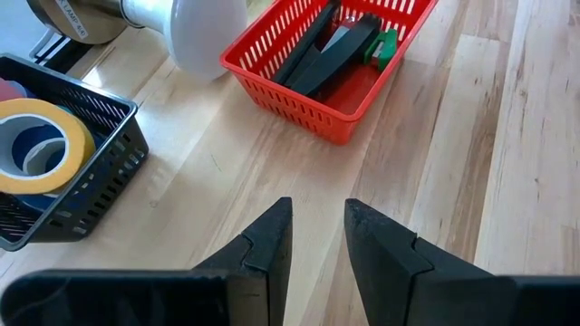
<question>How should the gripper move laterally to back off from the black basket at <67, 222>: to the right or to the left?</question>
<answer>Right</answer>
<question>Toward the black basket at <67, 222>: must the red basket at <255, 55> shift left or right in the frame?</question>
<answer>Left</answer>
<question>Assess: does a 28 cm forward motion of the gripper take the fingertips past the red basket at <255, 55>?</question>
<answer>Yep</answer>
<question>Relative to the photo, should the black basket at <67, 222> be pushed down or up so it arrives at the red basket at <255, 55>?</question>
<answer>Up</answer>
